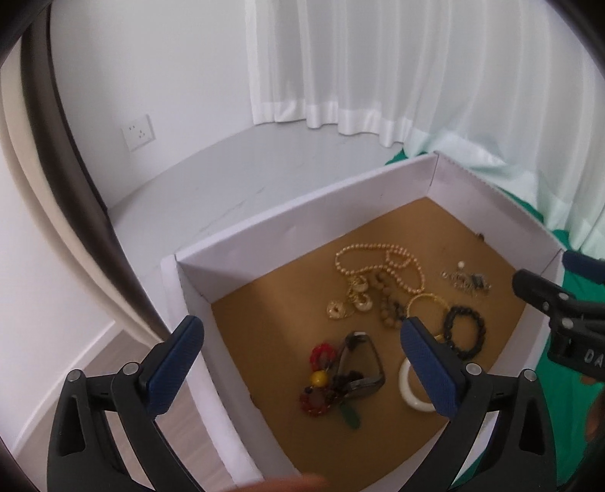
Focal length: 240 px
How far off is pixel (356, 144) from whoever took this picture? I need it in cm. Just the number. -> 62.9
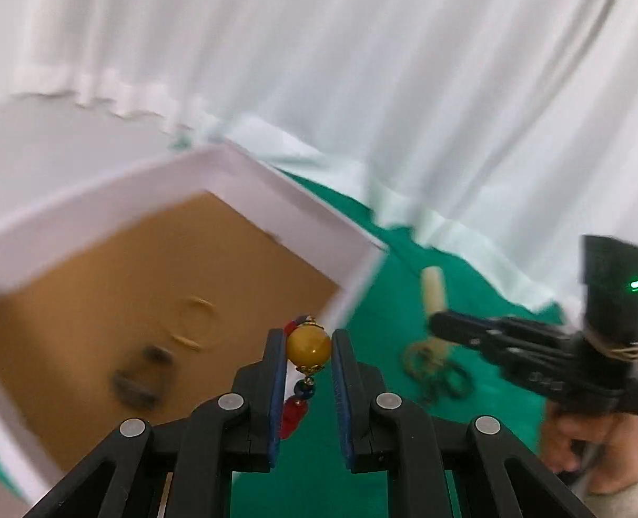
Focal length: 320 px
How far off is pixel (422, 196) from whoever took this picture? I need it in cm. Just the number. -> 71.3
